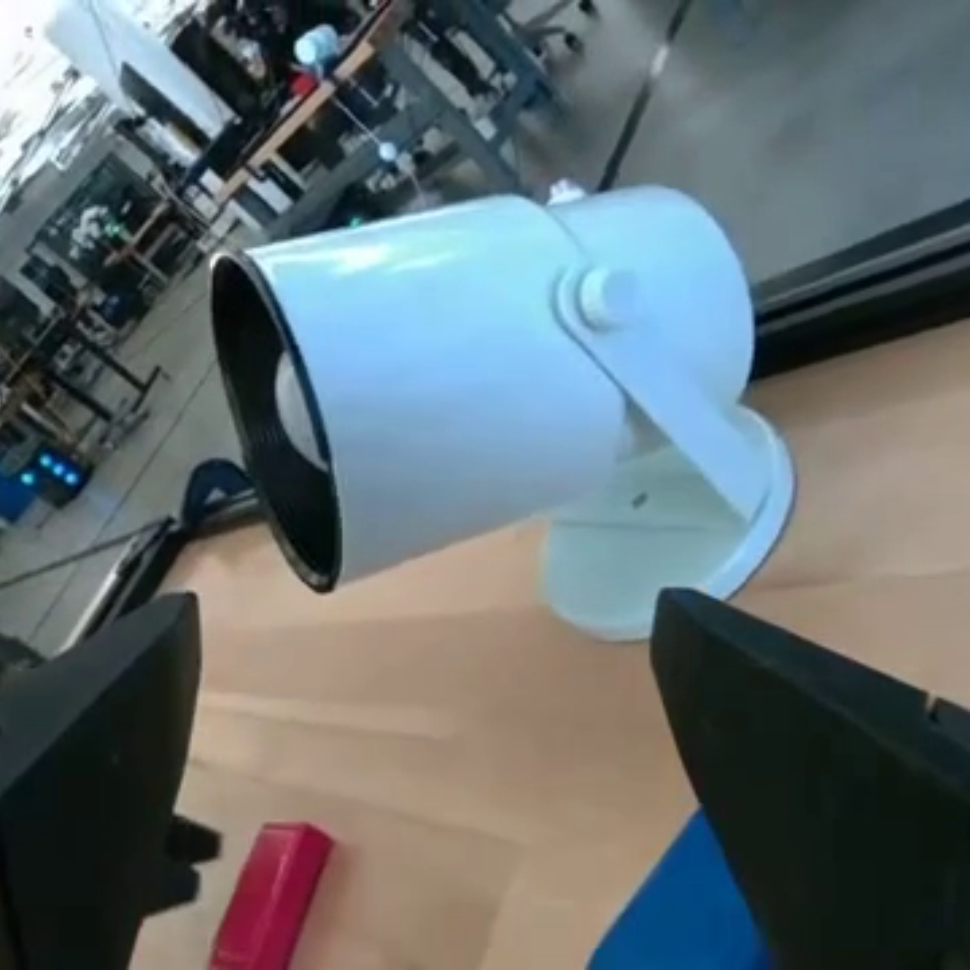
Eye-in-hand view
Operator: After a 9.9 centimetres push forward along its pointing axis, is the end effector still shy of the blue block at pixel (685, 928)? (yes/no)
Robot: no
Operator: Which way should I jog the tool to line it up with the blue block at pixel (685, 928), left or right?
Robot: right
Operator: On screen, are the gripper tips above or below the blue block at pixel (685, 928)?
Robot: above
